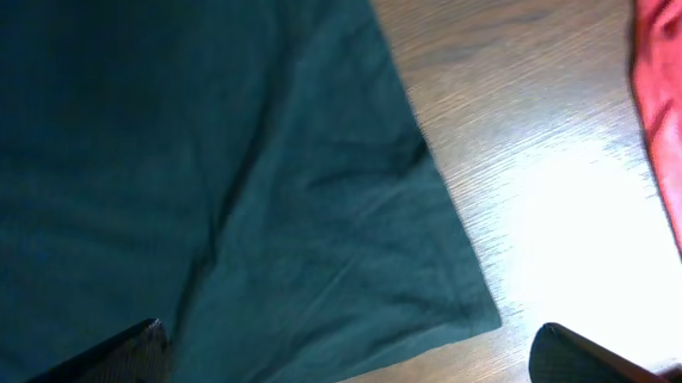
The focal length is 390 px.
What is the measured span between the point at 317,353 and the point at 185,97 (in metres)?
0.214

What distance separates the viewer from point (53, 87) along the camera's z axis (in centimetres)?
25.6

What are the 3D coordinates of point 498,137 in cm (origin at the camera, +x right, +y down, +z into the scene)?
(11.0, -3.7, 26.7)

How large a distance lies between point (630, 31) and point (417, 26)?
14.1 centimetres

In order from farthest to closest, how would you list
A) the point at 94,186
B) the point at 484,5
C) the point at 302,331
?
the point at 302,331 → the point at 94,186 → the point at 484,5

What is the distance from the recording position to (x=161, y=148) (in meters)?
0.264

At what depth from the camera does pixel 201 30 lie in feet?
0.807

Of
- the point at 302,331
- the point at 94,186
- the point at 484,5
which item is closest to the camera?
the point at 484,5

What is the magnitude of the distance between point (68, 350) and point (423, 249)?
0.939 ft

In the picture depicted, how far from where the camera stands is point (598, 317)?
0.302m

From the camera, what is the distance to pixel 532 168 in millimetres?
272

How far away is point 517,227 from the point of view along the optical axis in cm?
28.3

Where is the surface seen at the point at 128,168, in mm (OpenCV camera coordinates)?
(-145, -15, 267)

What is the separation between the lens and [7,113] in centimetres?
26.0

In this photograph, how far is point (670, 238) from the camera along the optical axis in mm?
285

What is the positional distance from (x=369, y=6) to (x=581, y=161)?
0.597ft

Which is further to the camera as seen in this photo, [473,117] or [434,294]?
[434,294]

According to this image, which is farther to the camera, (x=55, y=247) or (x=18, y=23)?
(x=55, y=247)

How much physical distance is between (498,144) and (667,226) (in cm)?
14.9

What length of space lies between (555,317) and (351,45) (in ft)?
0.854

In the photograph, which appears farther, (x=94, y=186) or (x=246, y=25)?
(x=94, y=186)

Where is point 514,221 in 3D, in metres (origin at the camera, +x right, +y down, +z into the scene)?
(0.128, 0.022, 0.282)

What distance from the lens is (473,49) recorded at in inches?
9.94
